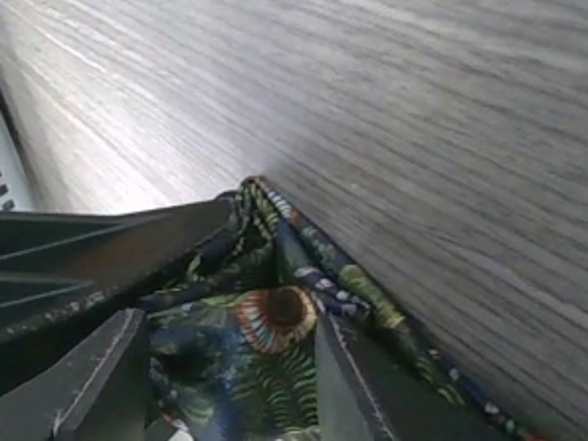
**Question:** How much distance lies between the surface at column 117, row 345 and the surface at column 242, row 30, point to point?
A) 14.0 centimetres B) 6.8 centimetres C) 29.1 centimetres
**Answer:** B

**Question:** How much distance lies between the surface at column 327, row 44 and the surface at column 535, row 58, point to point?
A) 4.4 centimetres B) 1.2 centimetres C) 2.3 centimetres
**Answer:** A

**Question:** How much distance lies between the surface at column 337, row 76 and the surface at column 377, row 89, point to point?
**Answer:** 1.0 centimetres

**Question:** The surface at column 337, row 76 further away than the surface at column 585, row 236?
A) No B) Yes
**Answer:** B

**Question:** How far from the camera would you say the surface at column 242, row 30 is?
A) 15.2 centimetres B) 9.5 centimetres
**Answer:** A

**Question:** Give me the depth of the surface at column 327, row 44.
A) 7.1 centimetres B) 12.8 centimetres
**Answer:** B

